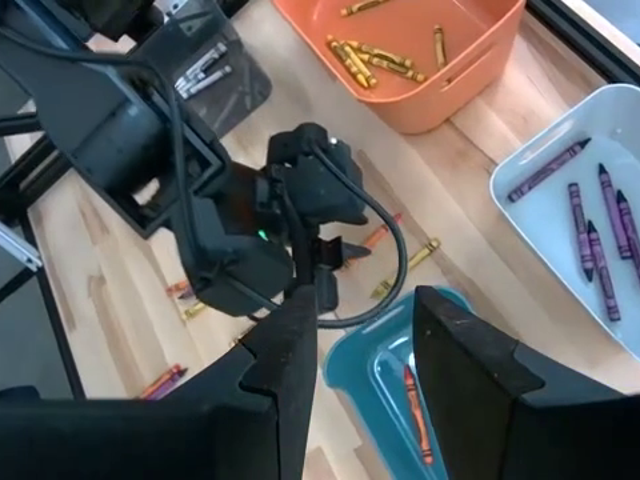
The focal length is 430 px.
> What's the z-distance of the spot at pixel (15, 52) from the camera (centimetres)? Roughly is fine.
Approximately 26 cm
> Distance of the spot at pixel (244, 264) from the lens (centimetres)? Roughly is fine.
Approximately 27 cm
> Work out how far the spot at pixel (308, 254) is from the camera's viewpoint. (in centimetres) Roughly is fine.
Approximately 37 cm
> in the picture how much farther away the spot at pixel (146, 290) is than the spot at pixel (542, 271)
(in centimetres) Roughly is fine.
Approximately 19 cm
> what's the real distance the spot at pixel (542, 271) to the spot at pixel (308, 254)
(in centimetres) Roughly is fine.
Approximately 22 cm
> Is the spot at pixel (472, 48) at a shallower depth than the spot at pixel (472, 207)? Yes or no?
Yes
